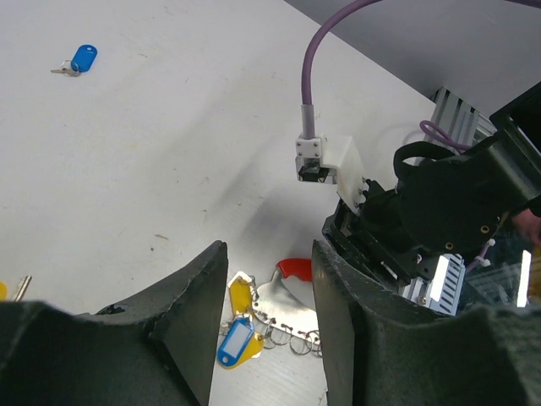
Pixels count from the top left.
How far to the left or right of where the gripper is pointing is the blue-capped key @ [236, 343]?
35 mm to the left
How far in front of the tool tip does the blue-capped key @ [236, 343] sit along the gripper's axis, ignoring sideways offset?
24 mm
Out of the yellow key @ [2, 291] and the grey metal plate @ [286, 303], which is closer to the end effector?
the grey metal plate
Could you tell me how far to the left or right the yellow-capped key @ [240, 296] is from the fingers?
33 mm to the left
